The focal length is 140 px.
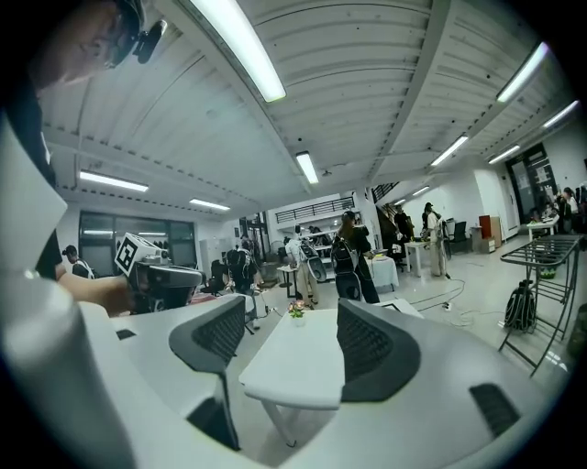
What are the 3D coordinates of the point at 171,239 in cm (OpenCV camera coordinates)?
(-379.9, 21.6, 342.3)

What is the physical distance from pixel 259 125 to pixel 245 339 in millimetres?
3030

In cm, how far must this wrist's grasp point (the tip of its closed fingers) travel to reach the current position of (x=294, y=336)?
67.1

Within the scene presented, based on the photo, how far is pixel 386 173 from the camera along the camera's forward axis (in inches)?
141.48

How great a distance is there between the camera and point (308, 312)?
82.1 cm

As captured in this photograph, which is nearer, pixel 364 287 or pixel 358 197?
pixel 364 287

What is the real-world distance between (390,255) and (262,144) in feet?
13.785

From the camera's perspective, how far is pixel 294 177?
132.82 inches

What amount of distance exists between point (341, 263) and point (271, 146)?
7.013 ft

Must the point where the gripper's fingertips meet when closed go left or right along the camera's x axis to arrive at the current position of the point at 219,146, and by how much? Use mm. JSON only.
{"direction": "left", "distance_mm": 1162}

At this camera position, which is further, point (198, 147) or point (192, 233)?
point (192, 233)

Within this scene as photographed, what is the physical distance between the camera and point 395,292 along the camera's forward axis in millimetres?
2164

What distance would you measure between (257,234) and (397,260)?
446.6cm

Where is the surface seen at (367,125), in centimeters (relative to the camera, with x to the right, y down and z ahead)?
(118.2, -174.1, 177.5)

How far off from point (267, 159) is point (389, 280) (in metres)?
3.324

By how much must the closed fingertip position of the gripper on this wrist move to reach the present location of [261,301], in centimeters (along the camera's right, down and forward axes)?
(-77.1, 158.8, 292.1)

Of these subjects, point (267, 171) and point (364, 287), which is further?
point (267, 171)

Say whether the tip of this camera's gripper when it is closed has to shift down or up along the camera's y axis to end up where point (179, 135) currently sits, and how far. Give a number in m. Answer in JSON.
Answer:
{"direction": "up", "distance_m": 1.378}

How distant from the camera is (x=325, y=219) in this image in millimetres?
3948

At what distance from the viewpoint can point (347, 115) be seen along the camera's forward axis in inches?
61.97

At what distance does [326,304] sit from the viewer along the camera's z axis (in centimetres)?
244.7

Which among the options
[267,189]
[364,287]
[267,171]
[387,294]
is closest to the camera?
[364,287]

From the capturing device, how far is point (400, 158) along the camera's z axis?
2696 millimetres

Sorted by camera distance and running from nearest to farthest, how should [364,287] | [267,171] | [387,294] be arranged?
1. [364,287]
2. [387,294]
3. [267,171]

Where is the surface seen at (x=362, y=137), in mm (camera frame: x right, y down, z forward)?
(1234, -1725, 2083)

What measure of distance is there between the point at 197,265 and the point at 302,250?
3.951 m

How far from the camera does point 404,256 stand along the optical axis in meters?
3.393
